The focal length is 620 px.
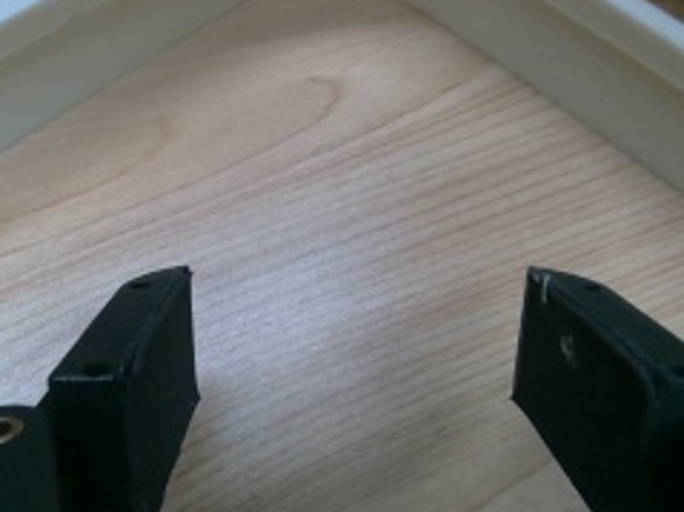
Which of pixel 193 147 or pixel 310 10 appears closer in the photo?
pixel 193 147

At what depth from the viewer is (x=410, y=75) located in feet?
0.532

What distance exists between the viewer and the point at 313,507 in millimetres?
107

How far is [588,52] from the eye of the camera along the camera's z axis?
6.19 inches

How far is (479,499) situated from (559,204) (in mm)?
71

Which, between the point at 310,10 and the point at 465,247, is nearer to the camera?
the point at 465,247

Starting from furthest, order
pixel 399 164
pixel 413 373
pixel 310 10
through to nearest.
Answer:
pixel 310 10, pixel 399 164, pixel 413 373

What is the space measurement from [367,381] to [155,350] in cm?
5.4

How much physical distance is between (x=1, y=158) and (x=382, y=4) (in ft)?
0.349

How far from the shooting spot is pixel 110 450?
0.065 m

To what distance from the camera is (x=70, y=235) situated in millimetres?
126

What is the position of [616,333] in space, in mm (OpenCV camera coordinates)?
(34, 10, 79)

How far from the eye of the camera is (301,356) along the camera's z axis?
12.1cm

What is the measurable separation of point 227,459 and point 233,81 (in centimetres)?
9.1

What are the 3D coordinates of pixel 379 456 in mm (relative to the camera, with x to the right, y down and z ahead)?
(7, 37, 113)

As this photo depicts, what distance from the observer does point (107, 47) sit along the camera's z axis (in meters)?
0.146

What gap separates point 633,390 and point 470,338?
55mm

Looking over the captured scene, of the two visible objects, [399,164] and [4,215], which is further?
[399,164]

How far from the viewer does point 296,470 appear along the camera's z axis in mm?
110

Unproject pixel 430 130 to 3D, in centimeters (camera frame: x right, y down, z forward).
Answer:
(2.1, -3.0, 15.4)

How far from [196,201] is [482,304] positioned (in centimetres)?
6.5

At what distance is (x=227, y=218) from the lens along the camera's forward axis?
134 millimetres

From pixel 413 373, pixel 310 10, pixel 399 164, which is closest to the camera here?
pixel 413 373
